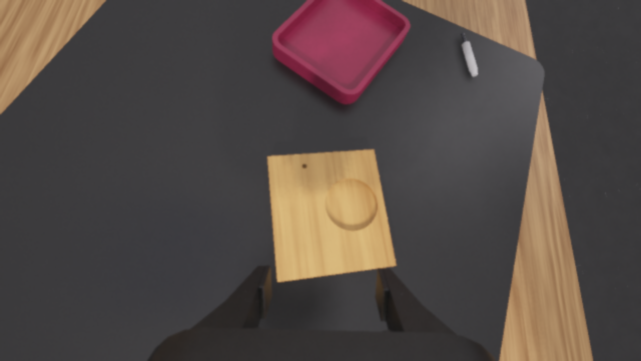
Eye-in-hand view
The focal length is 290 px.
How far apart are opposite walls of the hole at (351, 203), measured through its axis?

around 1.6 inches

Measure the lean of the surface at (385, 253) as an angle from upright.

around 90 deg

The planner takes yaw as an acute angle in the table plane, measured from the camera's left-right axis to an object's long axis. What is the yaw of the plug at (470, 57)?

around 84 deg

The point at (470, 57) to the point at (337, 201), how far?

around 8.3 inches

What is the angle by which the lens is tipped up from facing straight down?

around 19 deg

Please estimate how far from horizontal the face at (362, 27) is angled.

around 0 deg

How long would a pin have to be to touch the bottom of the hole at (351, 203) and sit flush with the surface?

around 0.2 inches

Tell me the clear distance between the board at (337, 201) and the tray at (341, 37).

around 2.1 inches

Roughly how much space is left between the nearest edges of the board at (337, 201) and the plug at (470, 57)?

around 5.8 inches

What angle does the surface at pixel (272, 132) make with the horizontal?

around 0 deg

